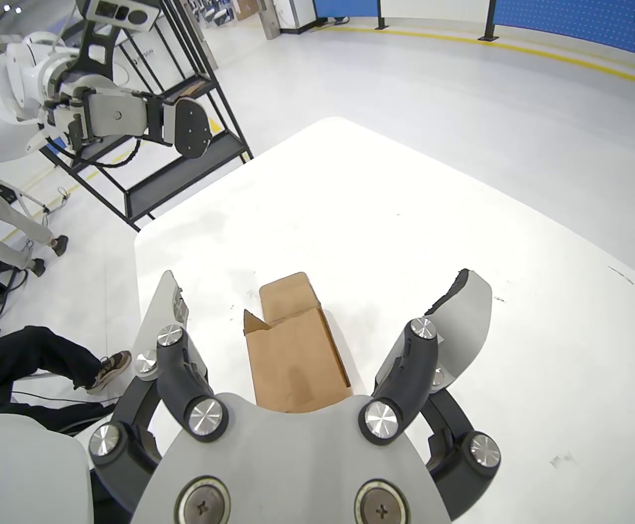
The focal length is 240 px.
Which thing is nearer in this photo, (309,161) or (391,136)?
(309,161)

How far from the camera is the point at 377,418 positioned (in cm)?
5.6

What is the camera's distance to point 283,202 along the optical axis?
0.48 metres

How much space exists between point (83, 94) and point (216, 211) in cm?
32.8

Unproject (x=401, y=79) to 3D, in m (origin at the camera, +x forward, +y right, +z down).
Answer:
(1.972, 0.900, -1.599)

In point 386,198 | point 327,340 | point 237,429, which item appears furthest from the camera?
point 386,198

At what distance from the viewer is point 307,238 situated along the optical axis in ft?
1.34

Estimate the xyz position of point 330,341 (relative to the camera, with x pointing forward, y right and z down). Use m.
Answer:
(0.224, 0.028, 0.075)

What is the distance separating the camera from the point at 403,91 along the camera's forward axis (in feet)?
6.12

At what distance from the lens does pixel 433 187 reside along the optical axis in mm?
386

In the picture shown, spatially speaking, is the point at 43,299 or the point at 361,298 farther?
the point at 43,299

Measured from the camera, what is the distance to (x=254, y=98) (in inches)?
100.90

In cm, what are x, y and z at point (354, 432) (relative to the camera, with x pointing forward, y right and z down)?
(5.7, 1.4, 4.1)

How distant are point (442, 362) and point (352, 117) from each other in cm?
217.8

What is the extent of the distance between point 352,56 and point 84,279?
10.781 ft

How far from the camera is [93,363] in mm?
927

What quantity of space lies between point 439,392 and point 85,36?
401 millimetres

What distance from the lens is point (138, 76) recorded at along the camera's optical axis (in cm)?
268.1

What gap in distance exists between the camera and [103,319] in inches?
51.36

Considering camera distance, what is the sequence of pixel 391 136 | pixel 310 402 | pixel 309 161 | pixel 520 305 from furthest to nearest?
pixel 391 136, pixel 309 161, pixel 520 305, pixel 310 402

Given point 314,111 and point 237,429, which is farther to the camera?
point 314,111

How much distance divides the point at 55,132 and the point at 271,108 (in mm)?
2506

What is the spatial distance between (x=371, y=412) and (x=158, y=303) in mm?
90
